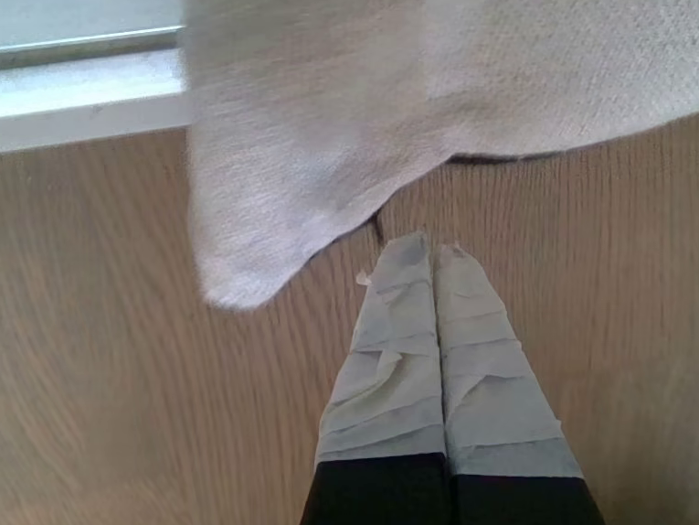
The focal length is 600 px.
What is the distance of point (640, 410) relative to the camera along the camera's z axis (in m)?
0.44

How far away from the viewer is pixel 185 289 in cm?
33.2

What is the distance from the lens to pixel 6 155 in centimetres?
28.4

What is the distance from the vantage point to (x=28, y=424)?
0.34m

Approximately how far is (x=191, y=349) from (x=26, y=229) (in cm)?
10.7

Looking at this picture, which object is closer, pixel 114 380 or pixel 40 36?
pixel 40 36

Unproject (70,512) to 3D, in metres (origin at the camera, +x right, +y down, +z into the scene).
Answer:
(-0.174, 0.157, 0.373)

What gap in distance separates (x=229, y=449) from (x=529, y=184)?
0.813 feet

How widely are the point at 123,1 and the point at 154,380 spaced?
0.687 feet

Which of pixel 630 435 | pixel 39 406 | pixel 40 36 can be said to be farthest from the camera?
pixel 630 435

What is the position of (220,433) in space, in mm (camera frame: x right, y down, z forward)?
(-80, 107, 372)

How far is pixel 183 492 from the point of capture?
0.38m

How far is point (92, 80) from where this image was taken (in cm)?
22.9

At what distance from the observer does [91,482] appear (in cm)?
36.8

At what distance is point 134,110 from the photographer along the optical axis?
243mm

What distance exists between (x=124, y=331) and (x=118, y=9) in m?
0.18

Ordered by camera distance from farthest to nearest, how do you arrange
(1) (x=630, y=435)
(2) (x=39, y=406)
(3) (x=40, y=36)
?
(1) (x=630, y=435) → (2) (x=39, y=406) → (3) (x=40, y=36)

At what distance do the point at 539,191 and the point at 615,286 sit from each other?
9.4 centimetres

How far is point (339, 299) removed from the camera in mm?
355

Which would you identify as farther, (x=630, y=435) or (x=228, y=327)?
(x=630, y=435)

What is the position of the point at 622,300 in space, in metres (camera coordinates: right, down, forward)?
(0.186, 0.026, 0.397)

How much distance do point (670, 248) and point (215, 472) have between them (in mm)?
333

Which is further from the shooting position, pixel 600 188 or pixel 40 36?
pixel 600 188
